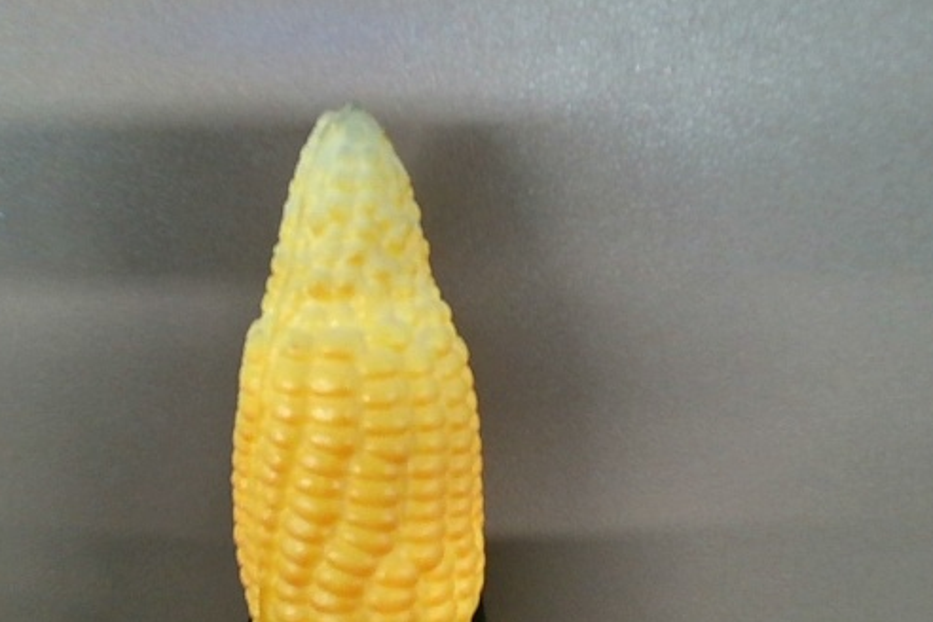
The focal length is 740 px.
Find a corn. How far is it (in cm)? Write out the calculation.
Position in the image: (359, 456)
Opposite edges: (234, 459), (480, 459)
Apparent span = 480 - 234 = 246 px
True span ≈ 4.1 cm
Depth = focal length × true span / apparent span = 740 × 4.1 / 246 = 12.3 cm
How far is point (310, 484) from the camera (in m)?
0.114
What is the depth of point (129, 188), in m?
0.139
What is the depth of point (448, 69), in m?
0.130
